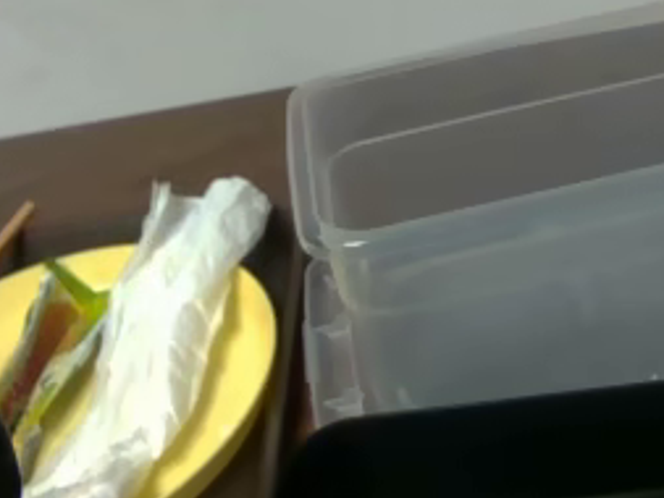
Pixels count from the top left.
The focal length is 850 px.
Input: What's the 3D distance point 161,74 to point 531,19? In cm, please.
Output: 26.3 cm
Input: Point 528,43 and point 295,3: which one is nearer to the camera?
Output: point 528,43
Input: Let me know the depth of point 329,342. In cm, please.
Output: 36.7 cm
